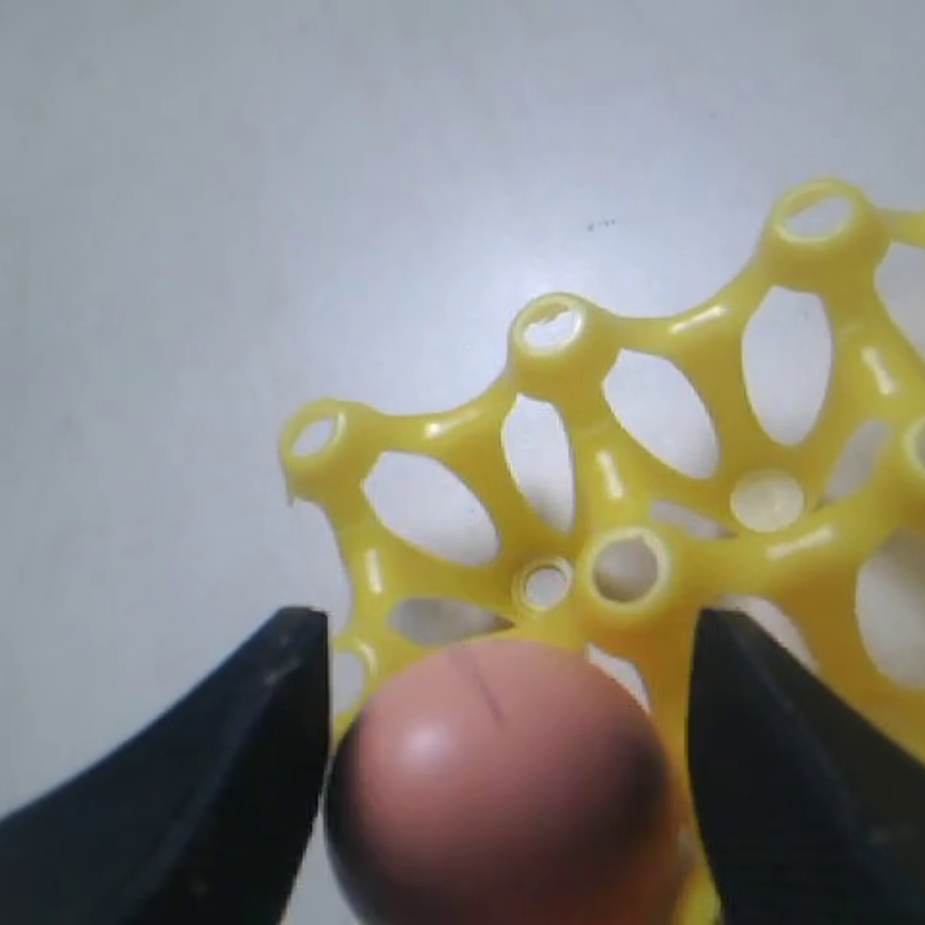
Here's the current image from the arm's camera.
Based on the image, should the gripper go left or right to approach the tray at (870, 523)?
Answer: Right
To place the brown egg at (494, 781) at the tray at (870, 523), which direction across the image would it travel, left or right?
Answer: Right
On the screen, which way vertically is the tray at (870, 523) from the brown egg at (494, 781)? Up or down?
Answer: Up
